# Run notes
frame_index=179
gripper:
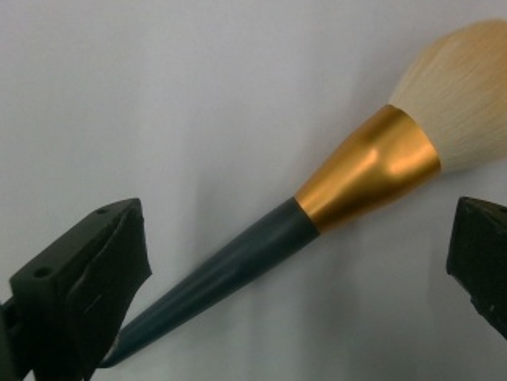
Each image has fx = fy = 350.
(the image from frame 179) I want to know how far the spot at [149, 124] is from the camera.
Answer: The camera is 5.5 inches from the spot at [149, 124].
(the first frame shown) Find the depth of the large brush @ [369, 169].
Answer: Maybe 4.4 inches.
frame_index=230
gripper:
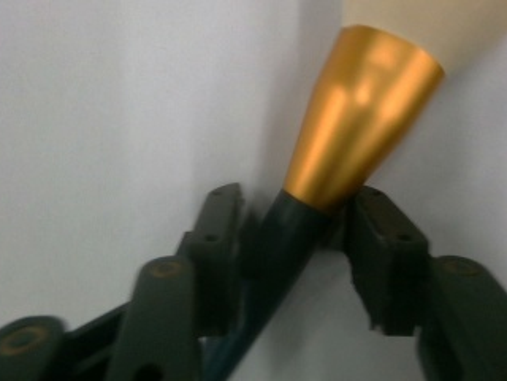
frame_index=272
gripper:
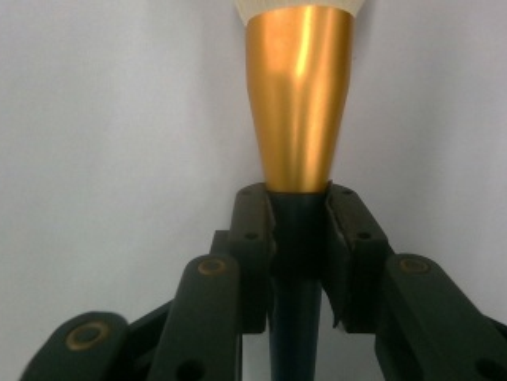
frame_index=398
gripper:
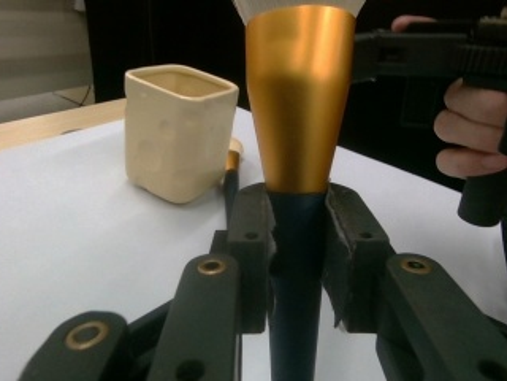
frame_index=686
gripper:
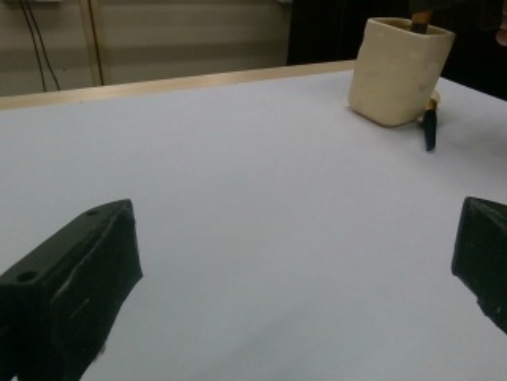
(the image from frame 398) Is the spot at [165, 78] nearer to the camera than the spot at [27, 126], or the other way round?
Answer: the spot at [165, 78]
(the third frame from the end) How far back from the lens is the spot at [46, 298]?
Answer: That's 4.4 inches.
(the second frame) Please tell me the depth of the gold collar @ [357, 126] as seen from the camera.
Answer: Around 3.1 inches.
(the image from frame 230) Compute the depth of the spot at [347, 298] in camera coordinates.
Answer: About 4.4 inches from the camera.
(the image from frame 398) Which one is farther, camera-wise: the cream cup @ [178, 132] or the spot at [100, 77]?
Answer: The spot at [100, 77] lies farther out.
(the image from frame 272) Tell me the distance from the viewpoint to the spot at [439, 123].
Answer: Close to 4.9 inches.
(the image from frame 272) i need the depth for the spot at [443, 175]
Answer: About 4.8 inches.
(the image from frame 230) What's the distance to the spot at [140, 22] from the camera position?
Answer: I'd say 4.0 inches.
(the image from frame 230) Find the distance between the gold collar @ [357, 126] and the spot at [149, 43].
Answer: It comes to 2.6 inches.
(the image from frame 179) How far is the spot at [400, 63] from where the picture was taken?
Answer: I'd estimate 5.3 inches.
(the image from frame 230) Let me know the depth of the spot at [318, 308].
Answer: The spot at [318, 308] sits about 4.4 inches away.
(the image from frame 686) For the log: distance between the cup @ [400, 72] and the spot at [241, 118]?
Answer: Best guess: 7.2 inches.
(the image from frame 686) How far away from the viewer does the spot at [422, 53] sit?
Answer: Estimated at 14.1 inches.
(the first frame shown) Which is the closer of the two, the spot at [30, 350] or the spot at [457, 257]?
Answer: The spot at [30, 350], by the look of it.
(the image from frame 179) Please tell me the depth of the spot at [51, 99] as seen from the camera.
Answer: The camera is 5.6 inches from the spot at [51, 99].
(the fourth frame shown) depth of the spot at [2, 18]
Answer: Maybe 49.1 inches.
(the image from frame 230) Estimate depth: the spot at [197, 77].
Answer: Looks like 4.1 inches.
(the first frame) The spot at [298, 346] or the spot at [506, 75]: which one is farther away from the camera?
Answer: The spot at [298, 346], by depth.
